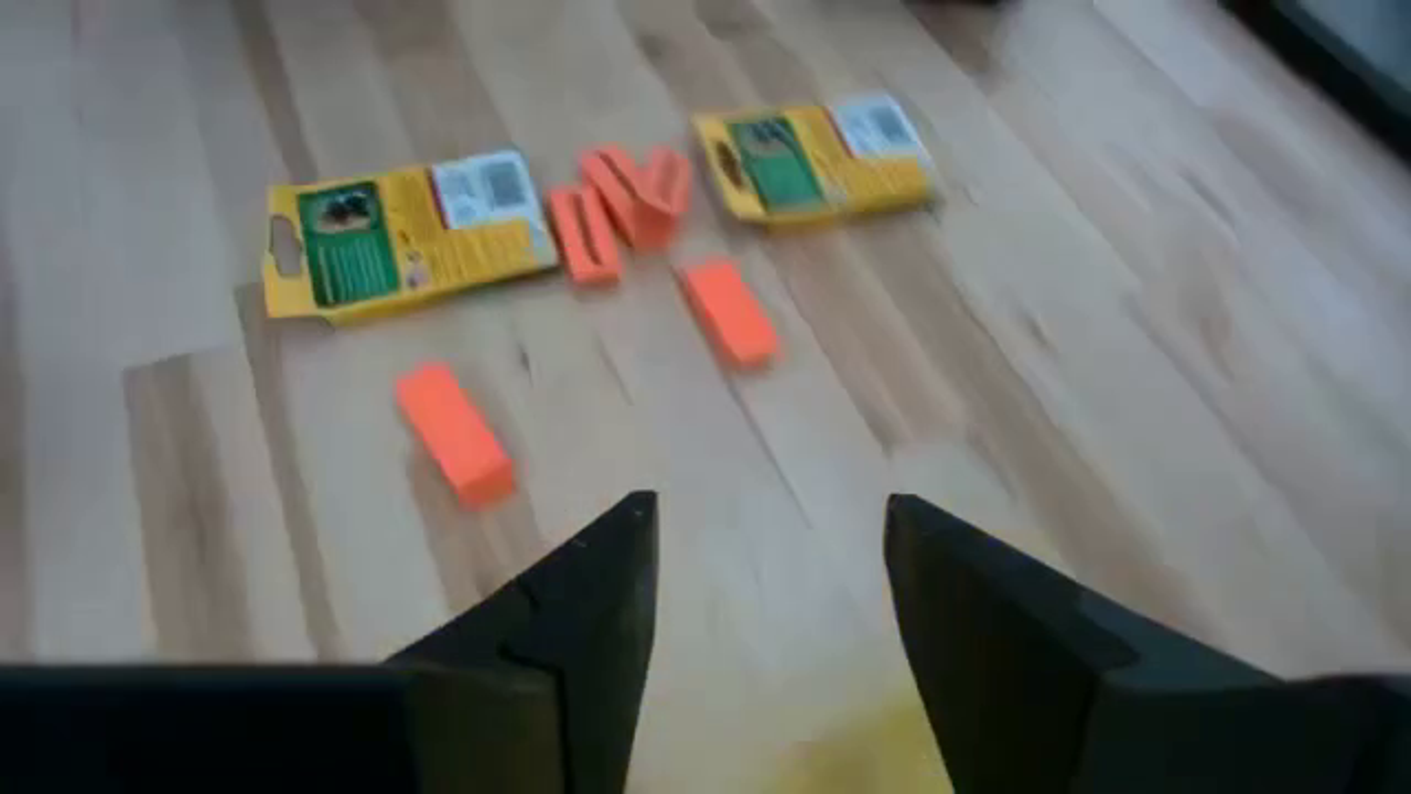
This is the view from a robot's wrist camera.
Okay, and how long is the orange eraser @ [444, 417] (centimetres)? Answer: approx. 5.9 cm
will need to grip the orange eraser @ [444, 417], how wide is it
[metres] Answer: approx. 0.021 m
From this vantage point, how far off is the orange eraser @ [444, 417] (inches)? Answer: approx. 10.5 in
